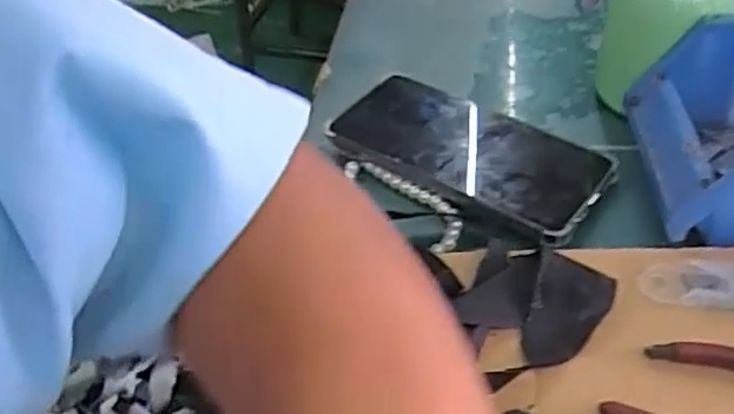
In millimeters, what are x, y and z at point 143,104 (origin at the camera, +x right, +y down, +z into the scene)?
(-48, -22, 173)

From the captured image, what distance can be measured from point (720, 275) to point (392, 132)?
0.208 meters

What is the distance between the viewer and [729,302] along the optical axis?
1.075 feet

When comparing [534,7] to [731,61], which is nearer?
[731,61]

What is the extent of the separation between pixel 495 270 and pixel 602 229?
0.080 meters

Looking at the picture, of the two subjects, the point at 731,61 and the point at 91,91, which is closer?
the point at 91,91

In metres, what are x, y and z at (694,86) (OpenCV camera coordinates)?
(0.197, -0.072, 0.427)

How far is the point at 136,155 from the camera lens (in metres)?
0.189

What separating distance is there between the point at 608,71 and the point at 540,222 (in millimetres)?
154

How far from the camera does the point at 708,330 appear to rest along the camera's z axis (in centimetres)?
32.0

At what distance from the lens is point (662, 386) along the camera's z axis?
308 mm

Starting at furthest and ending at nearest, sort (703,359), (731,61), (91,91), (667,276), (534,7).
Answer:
(534,7), (731,61), (667,276), (703,359), (91,91)

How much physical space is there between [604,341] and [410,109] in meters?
0.207

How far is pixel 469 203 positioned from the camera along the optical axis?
40.8 cm

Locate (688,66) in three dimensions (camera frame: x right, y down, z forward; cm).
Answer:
(19.0, -8.3, 42.1)

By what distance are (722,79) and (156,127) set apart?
0.361 m

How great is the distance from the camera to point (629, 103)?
43.1 cm

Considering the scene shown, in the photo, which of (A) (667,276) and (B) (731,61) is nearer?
(A) (667,276)

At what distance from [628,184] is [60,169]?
33.6cm

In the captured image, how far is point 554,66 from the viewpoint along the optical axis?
535 millimetres

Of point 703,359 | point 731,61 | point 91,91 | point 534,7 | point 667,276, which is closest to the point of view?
point 91,91

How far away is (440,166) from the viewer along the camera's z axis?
42.7cm

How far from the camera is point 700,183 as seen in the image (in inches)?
13.94
